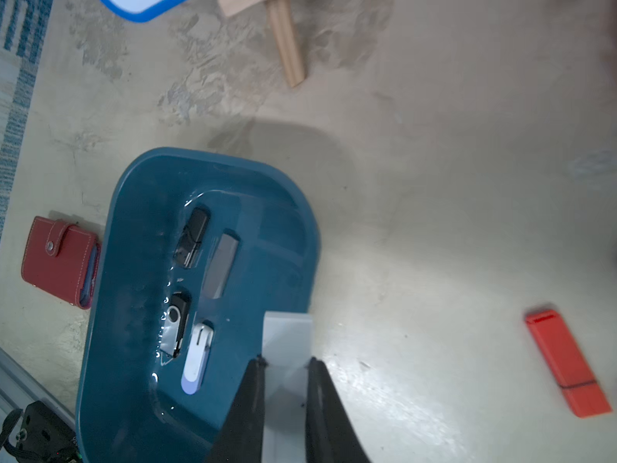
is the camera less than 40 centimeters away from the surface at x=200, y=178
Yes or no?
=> yes
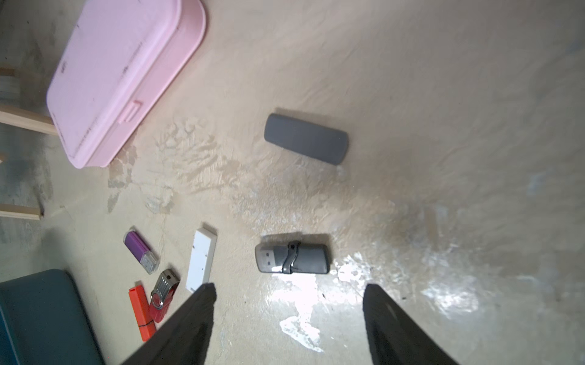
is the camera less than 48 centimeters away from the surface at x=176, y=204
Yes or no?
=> yes
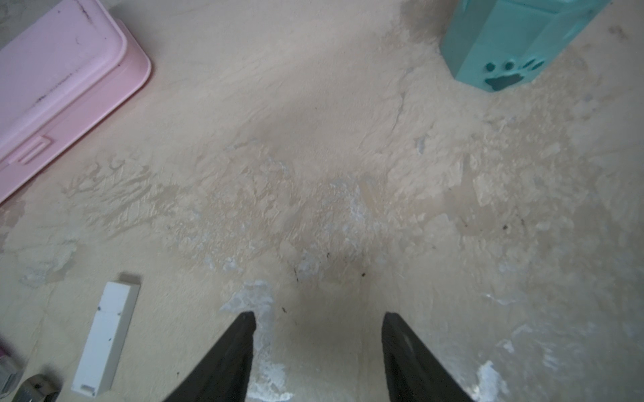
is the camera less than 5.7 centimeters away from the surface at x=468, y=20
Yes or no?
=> no
